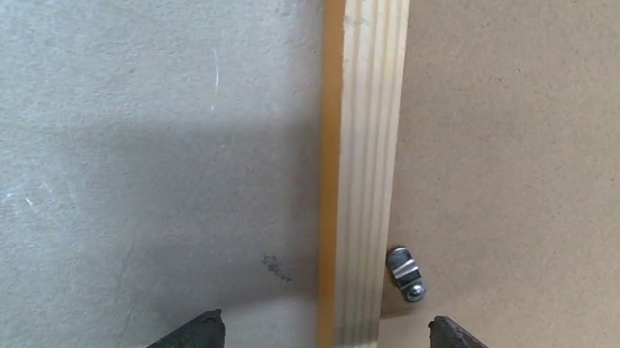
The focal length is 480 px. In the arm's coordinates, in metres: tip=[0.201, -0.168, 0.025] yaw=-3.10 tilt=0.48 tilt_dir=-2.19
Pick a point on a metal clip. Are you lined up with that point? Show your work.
Metal clip: pixel (406, 273)
Going straight down, the gripper lands at: (323, 314)
Error right in the picture: about 0.029 m
Error up in the picture: about 0.008 m
Picture right, in the arm's axes = (cos(yaw), sin(yaw)) = (cos(-3.10), sin(-3.10)) = (-0.999, -0.042)
Picture up, in the arm's axes = (-sin(yaw), cos(yaw)) = (0.042, -0.999)
Move = error right * picture right + error up * picture up = 0.029 * (-0.999, -0.042) + 0.008 * (0.042, -0.999) = (-0.029, -0.009) m
New position = tip + move = (0.201, -0.168) + (-0.029, -0.009) = (0.172, -0.177) m
Length of the move = sqrt((-0.029)^2 + (-0.009)^2) = 0.030 m
Lined up (within 0.02 m)? 0.030 >= 0.02, so no
